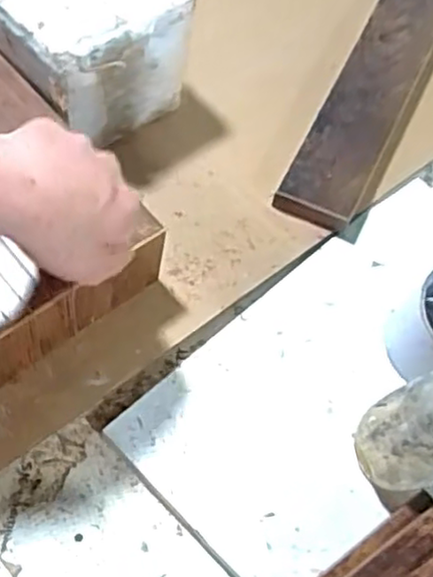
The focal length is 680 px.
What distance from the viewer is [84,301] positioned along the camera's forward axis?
0.464 metres

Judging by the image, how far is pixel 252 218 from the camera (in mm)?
569

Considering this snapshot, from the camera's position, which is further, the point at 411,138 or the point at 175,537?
the point at 411,138

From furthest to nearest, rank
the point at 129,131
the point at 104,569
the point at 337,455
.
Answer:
the point at 129,131 → the point at 337,455 → the point at 104,569

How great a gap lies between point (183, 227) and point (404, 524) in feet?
0.888

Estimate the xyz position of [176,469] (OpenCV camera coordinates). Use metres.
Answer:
(-0.026, 0.122, 0.452)

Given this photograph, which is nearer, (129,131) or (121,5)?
(121,5)

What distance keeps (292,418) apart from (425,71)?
1.089ft

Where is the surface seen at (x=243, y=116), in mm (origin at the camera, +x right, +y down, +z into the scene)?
(18, -139, 629)

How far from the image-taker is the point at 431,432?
1.310 feet

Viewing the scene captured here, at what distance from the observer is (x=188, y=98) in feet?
2.057

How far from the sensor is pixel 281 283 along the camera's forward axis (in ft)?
1.780

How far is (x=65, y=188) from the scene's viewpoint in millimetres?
366

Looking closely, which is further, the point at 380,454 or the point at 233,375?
the point at 233,375

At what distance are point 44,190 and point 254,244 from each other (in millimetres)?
232

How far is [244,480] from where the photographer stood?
457 mm

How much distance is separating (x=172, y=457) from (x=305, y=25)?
0.422 meters

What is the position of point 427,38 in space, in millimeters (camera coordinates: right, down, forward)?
(168, -200, 667)

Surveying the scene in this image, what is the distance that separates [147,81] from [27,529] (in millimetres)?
343

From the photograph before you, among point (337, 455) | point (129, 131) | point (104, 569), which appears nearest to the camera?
point (104, 569)

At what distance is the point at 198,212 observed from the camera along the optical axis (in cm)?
56.6

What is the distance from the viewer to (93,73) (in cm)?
51.1

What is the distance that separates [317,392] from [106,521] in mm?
176
